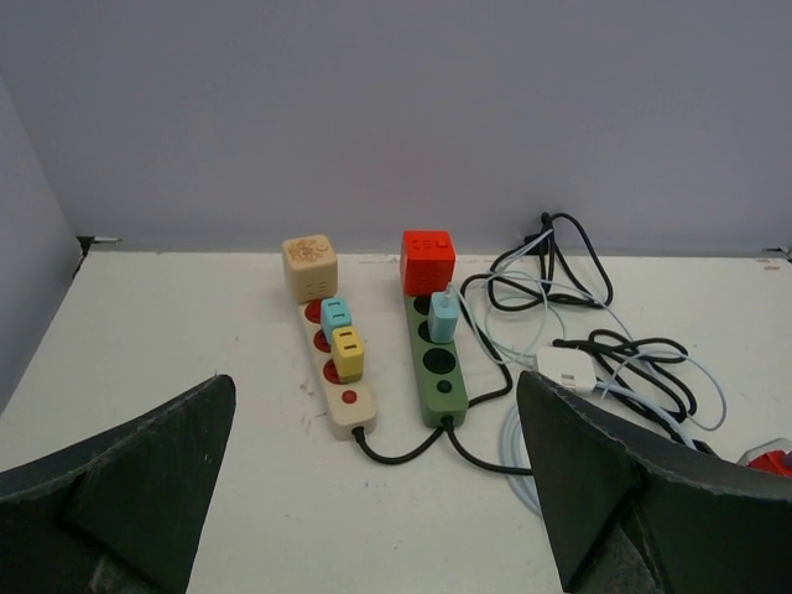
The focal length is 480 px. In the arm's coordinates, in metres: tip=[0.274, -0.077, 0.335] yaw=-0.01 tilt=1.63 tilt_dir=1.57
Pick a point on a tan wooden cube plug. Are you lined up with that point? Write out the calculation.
Tan wooden cube plug: pixel (309, 256)
Where the gripper would land if lowered straight down: below the image
Offset right in the image ≈ -0.076 m
Offset up in the image ≈ 0.344 m
Image right, in the arm's axes = (cos(yaw), sin(yaw)) = (cos(-0.01), sin(-0.01)) = (1.000, -0.010)
Image up, in the arm's axes = (-sin(yaw), cos(yaw)) = (0.010, 1.000)
Move = offset right × image right + offset up × image up = -0.076 × (1.000, -0.010) + 0.344 × (0.010, 1.000) = (-0.073, 0.345) m
Target = tip + move = (0.274, -0.077) + (-0.073, 0.345) = (0.201, 0.268) m
Distance to move = √((-0.073)² + 0.345²) = 0.353 m
Lined up (within 0.02 m)? 0.353 ≥ 0.02, so no
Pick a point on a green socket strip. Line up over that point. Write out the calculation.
Green socket strip: pixel (436, 361)
Where the gripper would land if lowered straight down: below the image
Offset right in the image ≈ 0.073 m
Offset up in the image ≈ 0.246 m
Image right, in the arm's axes = (cos(yaw), sin(yaw)) = (cos(-0.01), sin(-0.01)) = (1.000, -0.010)
Image up, in the arm's axes = (-sin(yaw), cos(yaw)) = (0.010, 1.000)
Move = offset right × image right + offset up × image up = 0.073 × (1.000, -0.010) + 0.246 × (0.010, 1.000) = (0.075, 0.245) m
Target = tip + move = (0.274, -0.077) + (0.075, 0.245) = (0.349, 0.168) m
Distance to move = √(0.075² + 0.245²) = 0.256 m
Lined up to begin with (within 0.02 m)? 0.256 ≥ 0.02, so no
